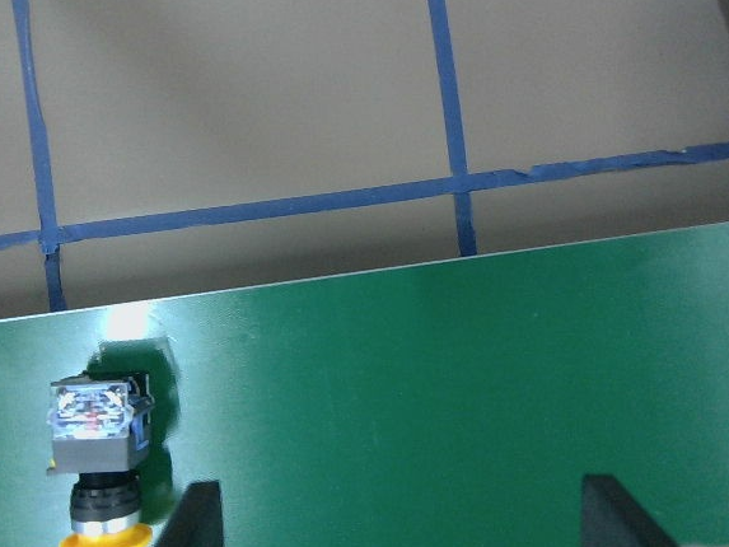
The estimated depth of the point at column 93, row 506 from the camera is 10 inches.
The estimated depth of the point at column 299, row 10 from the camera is 14 inches.
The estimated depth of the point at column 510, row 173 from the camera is 14 inches.
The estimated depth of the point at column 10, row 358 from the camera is 11 inches.
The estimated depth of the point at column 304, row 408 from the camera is 11 inches.
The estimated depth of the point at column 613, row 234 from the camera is 14 inches.
